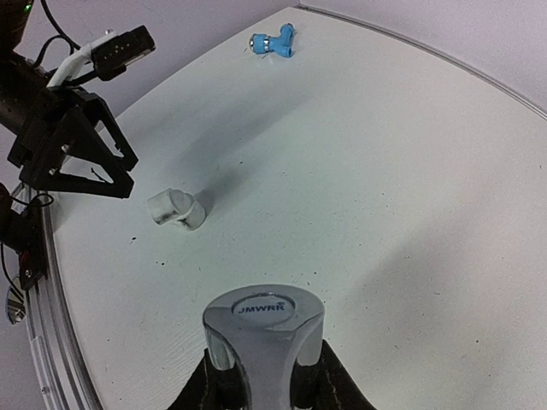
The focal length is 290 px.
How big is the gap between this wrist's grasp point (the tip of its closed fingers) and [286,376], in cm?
3.6

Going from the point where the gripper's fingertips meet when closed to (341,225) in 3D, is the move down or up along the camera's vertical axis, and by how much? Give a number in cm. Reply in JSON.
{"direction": "up", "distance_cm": 3.1}

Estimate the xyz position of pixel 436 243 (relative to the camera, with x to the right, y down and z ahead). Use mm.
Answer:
(170, 39, 262)

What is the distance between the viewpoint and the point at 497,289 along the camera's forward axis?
0.219m

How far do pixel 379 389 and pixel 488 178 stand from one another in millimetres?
260

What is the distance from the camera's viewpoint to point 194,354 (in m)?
0.271

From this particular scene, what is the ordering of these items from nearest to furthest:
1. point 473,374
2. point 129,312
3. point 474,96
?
point 473,374, point 129,312, point 474,96

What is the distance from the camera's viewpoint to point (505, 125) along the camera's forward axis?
11.87 inches

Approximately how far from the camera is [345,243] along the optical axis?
29.1 centimetres

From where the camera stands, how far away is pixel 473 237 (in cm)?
25.2

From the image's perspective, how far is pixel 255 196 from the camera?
0.349 m

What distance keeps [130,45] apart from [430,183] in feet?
1.063

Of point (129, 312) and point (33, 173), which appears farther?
point (129, 312)

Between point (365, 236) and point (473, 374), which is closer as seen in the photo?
point (473, 374)

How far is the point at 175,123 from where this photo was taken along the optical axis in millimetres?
472

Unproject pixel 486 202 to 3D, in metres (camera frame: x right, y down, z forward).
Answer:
(0.243, -0.004, 0.265)

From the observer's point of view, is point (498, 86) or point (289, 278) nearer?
point (289, 278)

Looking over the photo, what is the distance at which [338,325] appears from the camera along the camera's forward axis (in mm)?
253

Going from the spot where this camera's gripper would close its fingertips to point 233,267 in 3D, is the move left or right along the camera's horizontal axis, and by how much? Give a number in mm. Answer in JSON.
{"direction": "left", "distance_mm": 38}

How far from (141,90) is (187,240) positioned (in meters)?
0.411

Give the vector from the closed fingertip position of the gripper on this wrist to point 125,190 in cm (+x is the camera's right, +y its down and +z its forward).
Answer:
(-11.3, -6.3, 11.7)

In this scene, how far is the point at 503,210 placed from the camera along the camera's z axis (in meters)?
0.253

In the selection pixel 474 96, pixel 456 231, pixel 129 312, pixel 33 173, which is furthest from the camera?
pixel 474 96

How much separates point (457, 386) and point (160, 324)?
0.310 metres

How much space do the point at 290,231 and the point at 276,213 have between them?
0.028m

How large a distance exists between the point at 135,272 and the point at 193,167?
0.163m

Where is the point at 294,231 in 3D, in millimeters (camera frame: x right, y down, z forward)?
(29, 27, 314)
